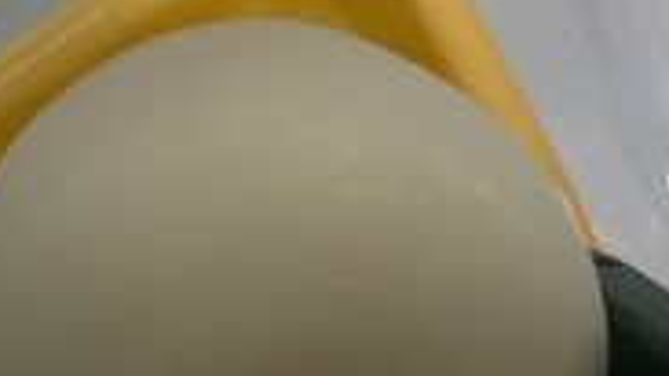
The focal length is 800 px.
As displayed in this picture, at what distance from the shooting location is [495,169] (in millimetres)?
77

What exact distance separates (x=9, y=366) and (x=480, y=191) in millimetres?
46

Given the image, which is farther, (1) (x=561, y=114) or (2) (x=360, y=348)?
(1) (x=561, y=114)

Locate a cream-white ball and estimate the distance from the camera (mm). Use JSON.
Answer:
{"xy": [272, 355], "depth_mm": 70}

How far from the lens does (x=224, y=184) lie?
68 millimetres

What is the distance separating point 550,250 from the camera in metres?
0.08

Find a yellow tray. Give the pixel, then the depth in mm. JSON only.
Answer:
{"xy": [199, 5], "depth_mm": 95}

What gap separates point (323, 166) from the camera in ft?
0.23

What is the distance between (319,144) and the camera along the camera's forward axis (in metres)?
0.07

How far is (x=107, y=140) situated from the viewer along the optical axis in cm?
7.0

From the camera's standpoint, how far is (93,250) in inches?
2.63

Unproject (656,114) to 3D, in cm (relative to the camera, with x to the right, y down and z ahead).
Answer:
(5.1, -1.1, 14.5)

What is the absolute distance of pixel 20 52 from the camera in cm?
9.3

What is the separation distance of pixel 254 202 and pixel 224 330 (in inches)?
0.46

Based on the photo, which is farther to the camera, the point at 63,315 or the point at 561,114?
the point at 561,114

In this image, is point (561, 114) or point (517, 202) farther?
point (561, 114)

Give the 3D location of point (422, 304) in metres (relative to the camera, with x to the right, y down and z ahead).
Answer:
(0.007, 0.010, 0.073)

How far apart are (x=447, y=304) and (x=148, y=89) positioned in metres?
0.03
